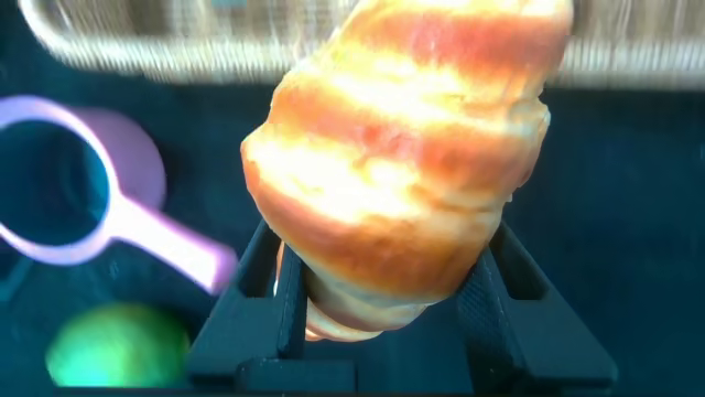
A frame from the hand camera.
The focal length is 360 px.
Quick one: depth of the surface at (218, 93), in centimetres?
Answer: It's roughly 23.2 cm from the lens.
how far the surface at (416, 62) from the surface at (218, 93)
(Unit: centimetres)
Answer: roughly 19.7 cm
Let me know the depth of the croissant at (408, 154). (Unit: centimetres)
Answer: Its depth is about 6.7 cm.
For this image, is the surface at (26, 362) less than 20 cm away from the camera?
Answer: nope
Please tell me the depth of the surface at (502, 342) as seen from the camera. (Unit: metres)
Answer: Maybe 0.069 m.
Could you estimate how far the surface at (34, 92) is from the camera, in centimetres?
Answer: I'd say 23.9 cm.
